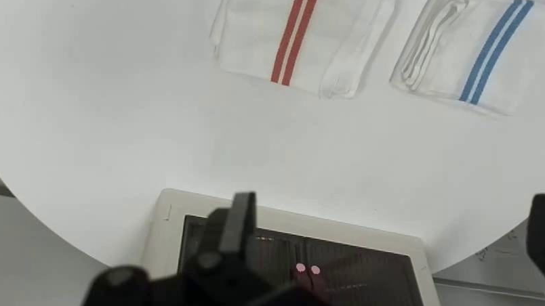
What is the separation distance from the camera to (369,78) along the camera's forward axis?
670 mm

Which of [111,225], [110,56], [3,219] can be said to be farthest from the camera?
[3,219]

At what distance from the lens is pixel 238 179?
2.643 ft

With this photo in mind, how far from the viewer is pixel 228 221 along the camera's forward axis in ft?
0.459

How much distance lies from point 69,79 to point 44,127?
105mm

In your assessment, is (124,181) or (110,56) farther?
(124,181)

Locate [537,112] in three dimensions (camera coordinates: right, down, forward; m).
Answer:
(0.390, -0.060, 0.713)

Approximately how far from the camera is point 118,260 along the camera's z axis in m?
0.973

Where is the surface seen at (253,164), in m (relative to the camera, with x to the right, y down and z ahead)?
(-0.029, 0.018, 0.783)

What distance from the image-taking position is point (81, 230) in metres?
0.909

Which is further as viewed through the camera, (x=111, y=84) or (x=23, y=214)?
(x=23, y=214)

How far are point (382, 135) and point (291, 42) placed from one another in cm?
22.8

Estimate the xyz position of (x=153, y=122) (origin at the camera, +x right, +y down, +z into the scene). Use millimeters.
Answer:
(-171, -44, 729)

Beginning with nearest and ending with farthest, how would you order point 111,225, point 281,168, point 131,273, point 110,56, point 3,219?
1. point 131,273
2. point 110,56
3. point 281,168
4. point 111,225
5. point 3,219

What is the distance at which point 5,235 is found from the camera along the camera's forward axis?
103.1cm

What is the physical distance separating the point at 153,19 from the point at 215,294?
0.563 metres

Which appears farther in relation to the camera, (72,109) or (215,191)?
(215,191)

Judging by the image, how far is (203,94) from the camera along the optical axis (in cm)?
69.2

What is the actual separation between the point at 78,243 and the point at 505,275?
1.062 metres

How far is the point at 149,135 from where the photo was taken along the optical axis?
2.446ft

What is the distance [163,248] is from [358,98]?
1.180 feet

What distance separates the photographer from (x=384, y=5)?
0.570 metres

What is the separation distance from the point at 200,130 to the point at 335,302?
334 millimetres
